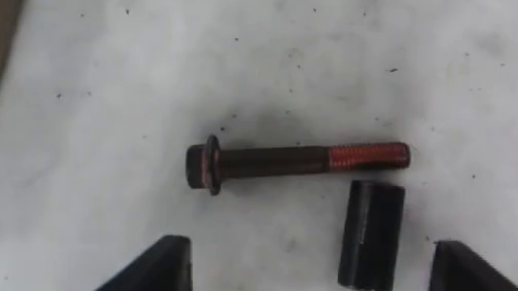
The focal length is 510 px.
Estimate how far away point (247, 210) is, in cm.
18.0
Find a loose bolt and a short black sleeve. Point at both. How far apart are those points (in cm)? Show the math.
Loose bolt: at (296, 162), depth ≈ 17.0 cm
Short black sleeve: at (372, 237), depth ≈ 16.4 cm
Difference across the image ≈ 3.4 cm
Depth difference = 17.0 − 16.4 = 0.6 cm
Distance = √(difference across the image² + depth difference²) = √(3.4² + 0.6²) = 3.5 cm
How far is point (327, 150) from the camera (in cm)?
17.2
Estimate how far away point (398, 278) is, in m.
0.17
